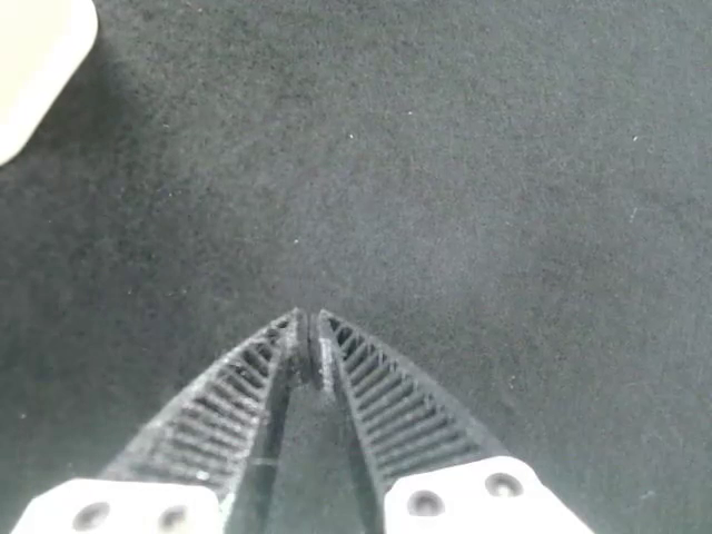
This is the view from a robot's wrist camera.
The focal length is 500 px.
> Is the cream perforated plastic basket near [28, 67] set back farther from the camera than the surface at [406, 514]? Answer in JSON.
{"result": true}
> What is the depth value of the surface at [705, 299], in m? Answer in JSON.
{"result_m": 0.208}
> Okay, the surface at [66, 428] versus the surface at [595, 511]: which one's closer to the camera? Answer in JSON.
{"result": "surface at [66, 428]"}
